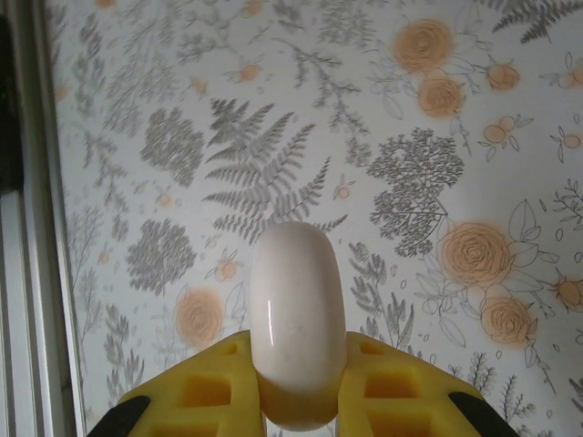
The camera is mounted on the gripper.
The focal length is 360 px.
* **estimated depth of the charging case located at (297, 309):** 71 millimeters.
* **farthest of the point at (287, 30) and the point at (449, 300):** The point at (287, 30).
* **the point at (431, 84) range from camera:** 241 millimeters.
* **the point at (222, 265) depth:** 264 millimeters.
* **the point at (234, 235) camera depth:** 264 millimeters.
